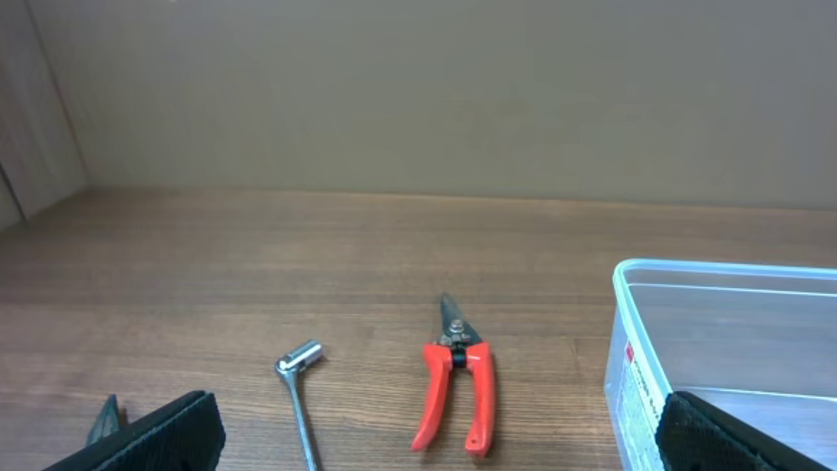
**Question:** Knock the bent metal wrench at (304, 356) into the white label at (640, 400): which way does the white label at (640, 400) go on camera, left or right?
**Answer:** right

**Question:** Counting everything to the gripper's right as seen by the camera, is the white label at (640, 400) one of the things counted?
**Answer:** yes

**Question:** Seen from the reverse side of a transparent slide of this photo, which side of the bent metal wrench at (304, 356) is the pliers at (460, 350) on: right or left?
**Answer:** left

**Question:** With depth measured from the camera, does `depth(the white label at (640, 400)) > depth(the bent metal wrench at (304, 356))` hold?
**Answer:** no

